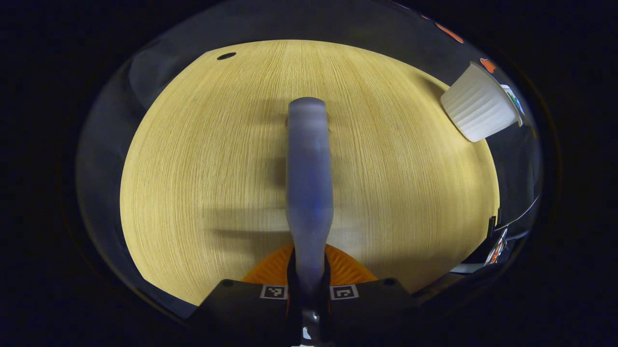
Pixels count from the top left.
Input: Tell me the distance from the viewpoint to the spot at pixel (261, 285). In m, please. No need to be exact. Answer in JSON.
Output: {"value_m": 0.06}
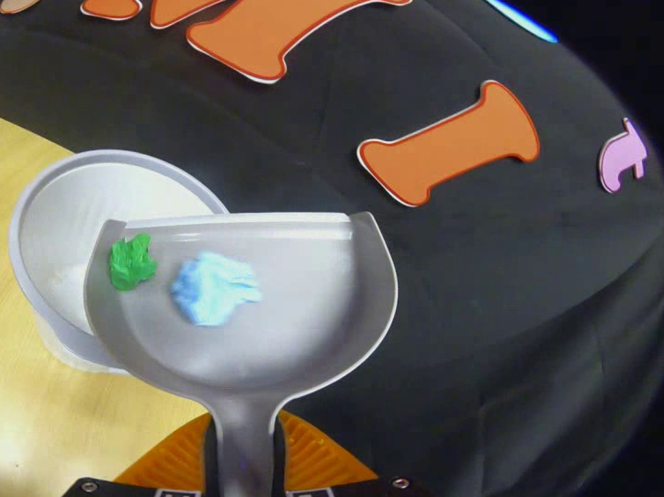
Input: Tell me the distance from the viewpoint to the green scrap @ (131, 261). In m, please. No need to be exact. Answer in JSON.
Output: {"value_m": 0.14}
